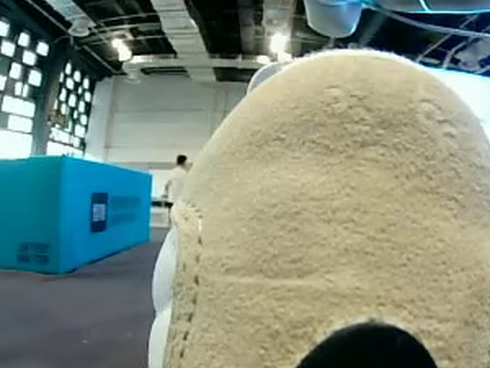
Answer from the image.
Question: What's the z-distance of the surface at (x=61, y=20) from the camera? Use a full sentence.
Answer: The scene depth at the surface at (x=61, y=20) is 16.5 ft.

Question: the shoe @ (x=336, y=308) vs the surface at (x=120, y=10), which is further away
Use a full sentence.
Answer: Seen from the camera, of the shoe @ (x=336, y=308) and the surface at (x=120, y=10) the further one is the surface at (x=120, y=10).

Question: Where along the depth axis is the surface at (x=128, y=0), counting from the camera? Use a full sentence.
Answer: The camera is separated from the surface at (x=128, y=0) by 15.9 ft.

Question: Give the depth of the surface at (x=49, y=73) relative to the camera. Use a full sentence.
Answer: The surface at (x=49, y=73) sits 18.1 ft from the camera.

Question: From the surface at (x=144, y=201), how far is the surface at (x=96, y=166)? Use a full sentence.
Answer: Going straight from the surface at (x=144, y=201) to the surface at (x=96, y=166) covers 0.7 ft.

